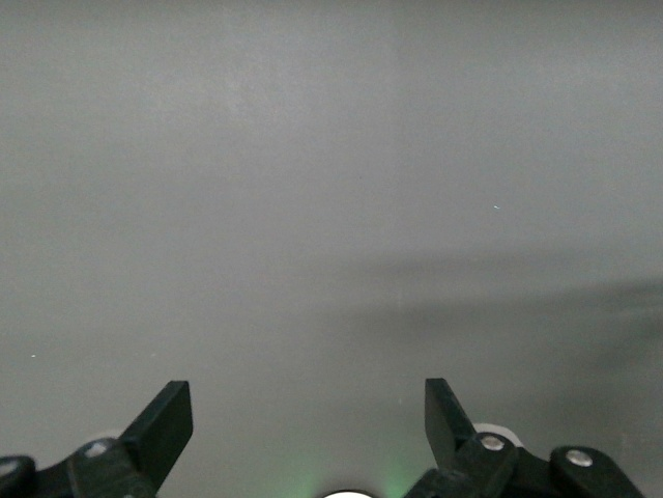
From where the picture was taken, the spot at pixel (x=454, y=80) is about 513 millimeters away.
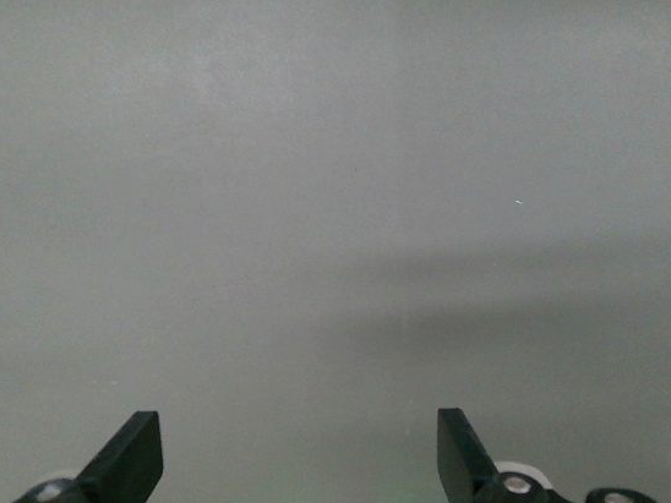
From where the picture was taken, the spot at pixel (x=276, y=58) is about 514 millimeters away.
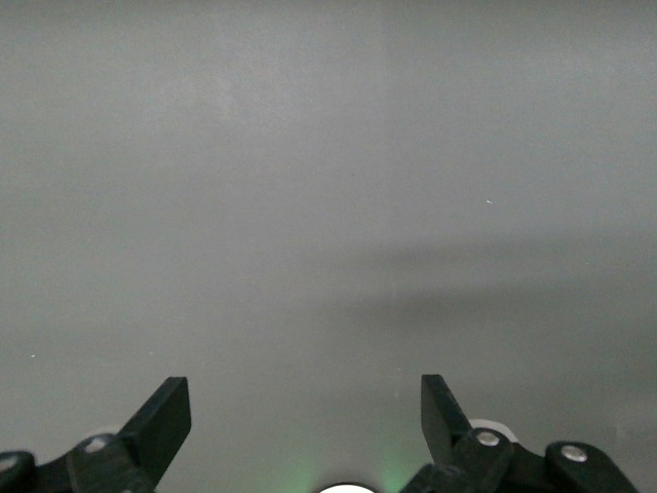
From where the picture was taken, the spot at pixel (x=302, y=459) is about 649 millimeters away.
